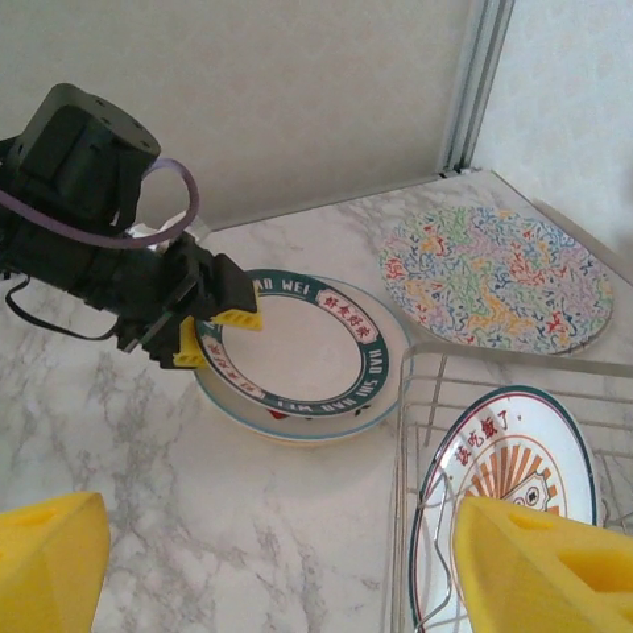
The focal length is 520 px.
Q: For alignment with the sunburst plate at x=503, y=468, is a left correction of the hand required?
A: No
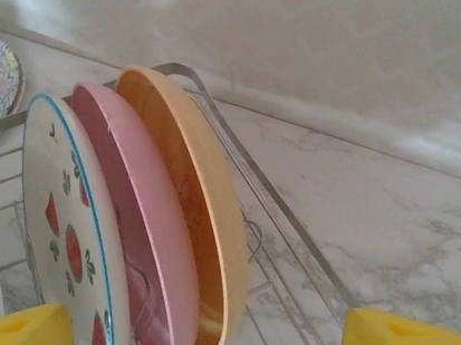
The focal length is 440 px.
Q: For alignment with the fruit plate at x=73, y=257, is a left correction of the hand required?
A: Yes
